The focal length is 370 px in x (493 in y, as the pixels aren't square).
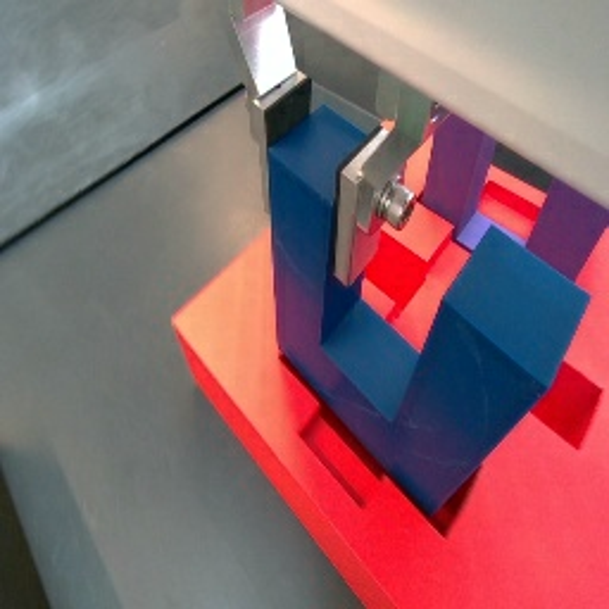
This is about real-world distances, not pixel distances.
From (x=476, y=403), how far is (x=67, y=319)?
30.4cm

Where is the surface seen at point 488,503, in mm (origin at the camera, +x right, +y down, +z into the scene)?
(85, 67, 164)

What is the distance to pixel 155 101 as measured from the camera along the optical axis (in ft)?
1.340

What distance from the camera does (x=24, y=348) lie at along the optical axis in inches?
11.25

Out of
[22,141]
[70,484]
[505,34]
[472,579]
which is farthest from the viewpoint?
[22,141]

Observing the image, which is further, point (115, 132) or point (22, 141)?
point (115, 132)

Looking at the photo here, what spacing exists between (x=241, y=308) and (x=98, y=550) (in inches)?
5.26

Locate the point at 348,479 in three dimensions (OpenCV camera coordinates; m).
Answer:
(0.025, 0.065, 0.183)

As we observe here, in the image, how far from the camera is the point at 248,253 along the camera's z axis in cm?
24.7

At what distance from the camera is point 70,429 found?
0.251 metres

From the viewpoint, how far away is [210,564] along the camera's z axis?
206 mm

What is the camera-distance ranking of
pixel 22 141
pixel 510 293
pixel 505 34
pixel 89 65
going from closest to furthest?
pixel 505 34 → pixel 510 293 → pixel 22 141 → pixel 89 65

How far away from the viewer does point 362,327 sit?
0.590 feet

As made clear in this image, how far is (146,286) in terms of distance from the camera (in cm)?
31.1

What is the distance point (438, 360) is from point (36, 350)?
0.299m

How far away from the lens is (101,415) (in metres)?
0.255

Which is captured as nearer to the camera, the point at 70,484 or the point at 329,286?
the point at 329,286

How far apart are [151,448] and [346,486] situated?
0.439 feet

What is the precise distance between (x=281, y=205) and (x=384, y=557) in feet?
0.385

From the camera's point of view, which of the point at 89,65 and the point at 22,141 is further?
the point at 89,65

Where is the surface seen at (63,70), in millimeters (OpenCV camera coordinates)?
(-236, -176, 369)

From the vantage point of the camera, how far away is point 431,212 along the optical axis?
0.846 feet

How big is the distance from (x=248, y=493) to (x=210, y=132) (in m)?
0.310
